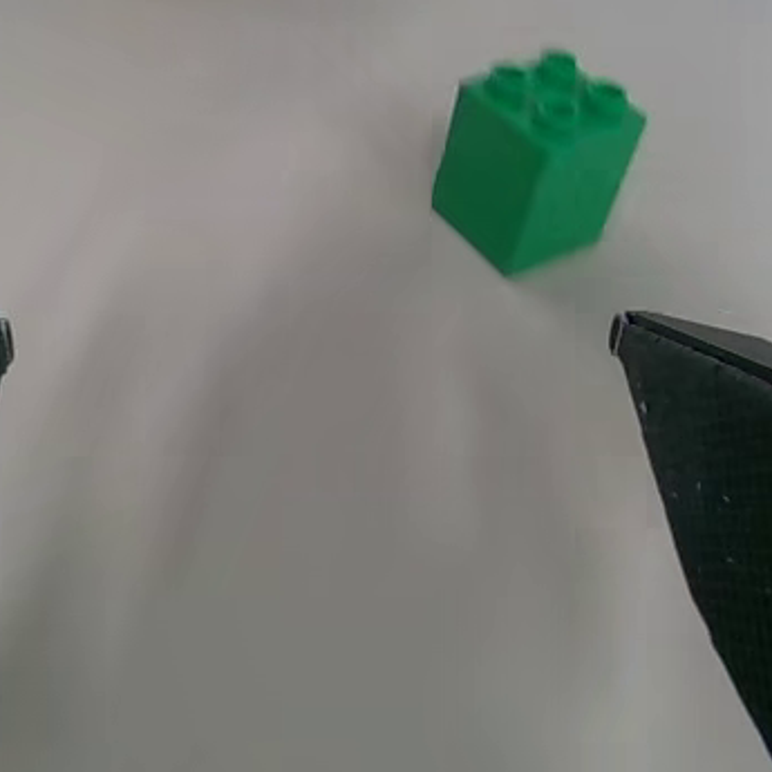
[request] Please check if the green cube's width goes beyond 1.1 inches.
[reply] yes
